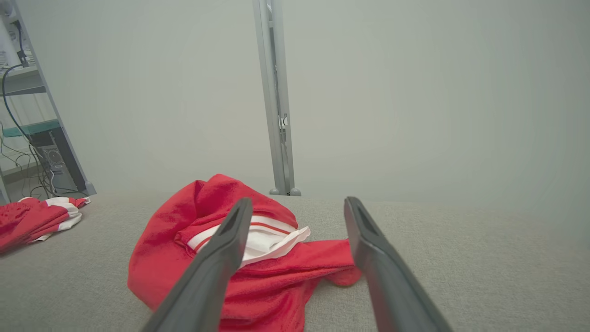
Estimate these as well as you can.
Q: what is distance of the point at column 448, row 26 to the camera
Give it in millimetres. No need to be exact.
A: About 519 mm from the camera.
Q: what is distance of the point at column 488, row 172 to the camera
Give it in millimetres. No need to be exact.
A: About 616 mm from the camera.
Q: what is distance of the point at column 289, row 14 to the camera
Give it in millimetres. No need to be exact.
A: About 600 mm from the camera.
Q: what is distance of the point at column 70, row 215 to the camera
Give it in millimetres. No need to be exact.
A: About 412 mm from the camera.
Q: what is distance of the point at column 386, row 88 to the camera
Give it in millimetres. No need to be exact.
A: About 609 mm from the camera.
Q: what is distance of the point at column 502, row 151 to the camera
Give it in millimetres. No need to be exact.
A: About 587 mm from the camera.
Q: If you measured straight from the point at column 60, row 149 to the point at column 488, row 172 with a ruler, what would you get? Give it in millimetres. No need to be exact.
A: I'd say 2344 mm.
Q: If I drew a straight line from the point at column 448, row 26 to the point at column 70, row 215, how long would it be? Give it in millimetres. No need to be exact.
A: About 900 mm.
